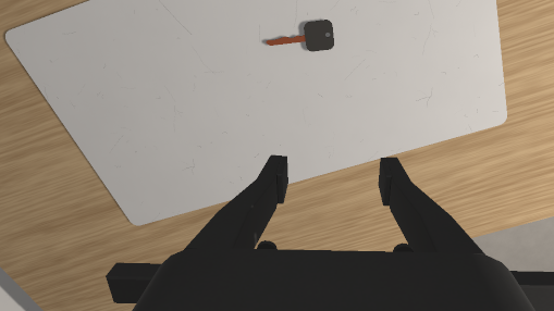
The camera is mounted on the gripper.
the key left-right relation to gripper = Left
fingertip-to-point at (495, 173) distance = 10 in
Wrist camera up/down from the gripper axis toward the key = Up
